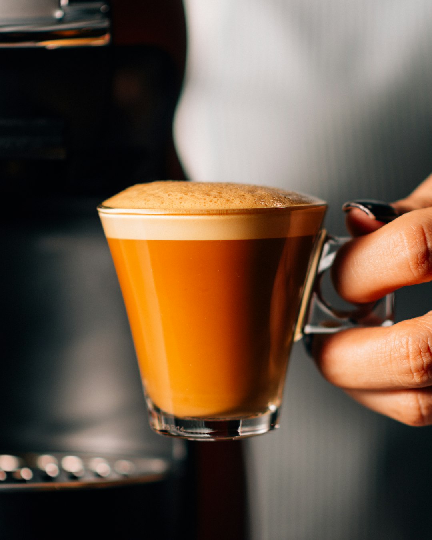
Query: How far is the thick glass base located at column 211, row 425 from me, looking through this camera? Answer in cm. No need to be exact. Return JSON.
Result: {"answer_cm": 25}
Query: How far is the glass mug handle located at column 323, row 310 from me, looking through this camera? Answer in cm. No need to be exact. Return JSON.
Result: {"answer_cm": 28}
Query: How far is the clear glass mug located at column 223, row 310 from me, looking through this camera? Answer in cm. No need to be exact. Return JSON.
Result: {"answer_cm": 24}
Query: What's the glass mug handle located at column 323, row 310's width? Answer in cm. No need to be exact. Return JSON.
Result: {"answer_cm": 3}
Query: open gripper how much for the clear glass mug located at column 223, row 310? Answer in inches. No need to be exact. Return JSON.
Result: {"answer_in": 3}
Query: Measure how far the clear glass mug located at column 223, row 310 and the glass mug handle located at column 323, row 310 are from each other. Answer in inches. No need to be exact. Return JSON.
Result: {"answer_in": 2}
